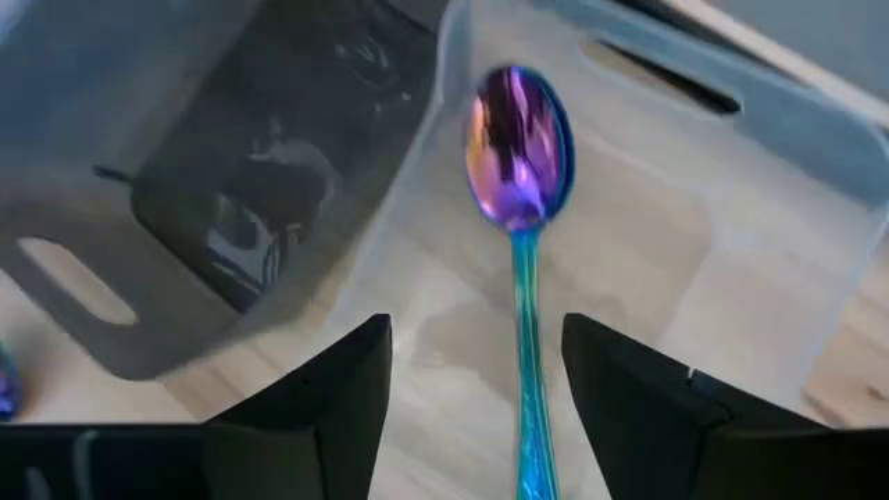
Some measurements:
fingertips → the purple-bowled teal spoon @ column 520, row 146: 10 centimetres.
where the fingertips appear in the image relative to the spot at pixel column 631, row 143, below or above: Below.
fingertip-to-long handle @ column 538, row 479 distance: 12 centimetres.
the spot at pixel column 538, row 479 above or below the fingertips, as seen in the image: Below.
